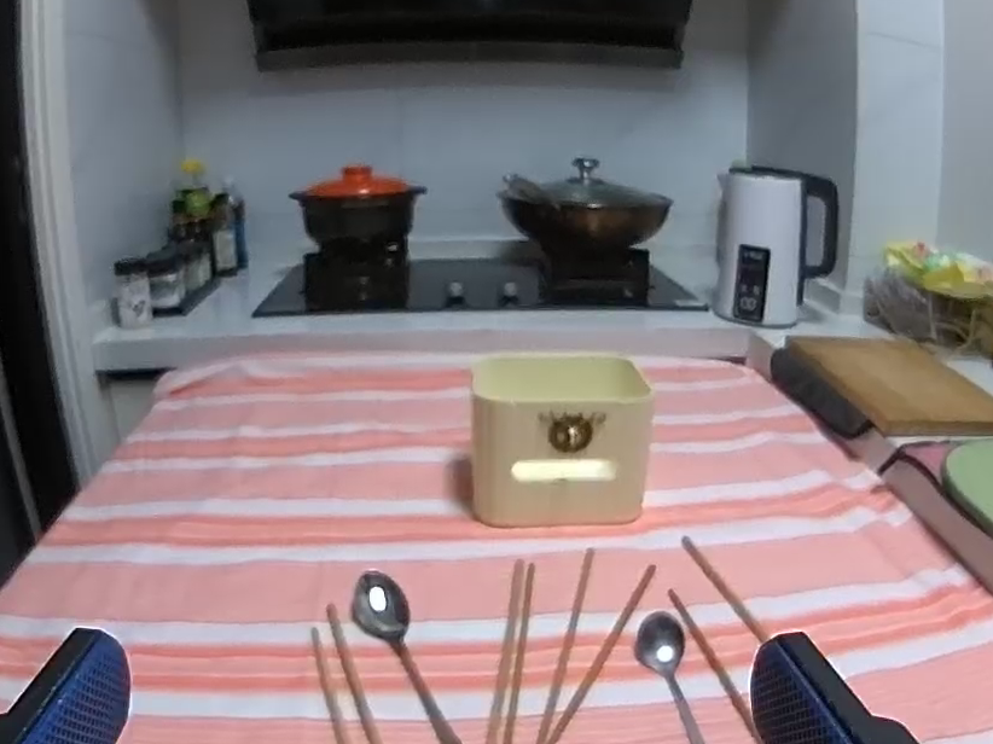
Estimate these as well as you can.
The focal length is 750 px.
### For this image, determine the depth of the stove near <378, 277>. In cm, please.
130.7 cm

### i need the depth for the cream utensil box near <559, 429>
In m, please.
0.641 m

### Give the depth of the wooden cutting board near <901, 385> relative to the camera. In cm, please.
78.3 cm

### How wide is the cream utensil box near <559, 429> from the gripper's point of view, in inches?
6.2 in

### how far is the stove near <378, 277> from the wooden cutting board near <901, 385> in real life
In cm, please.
87.6 cm

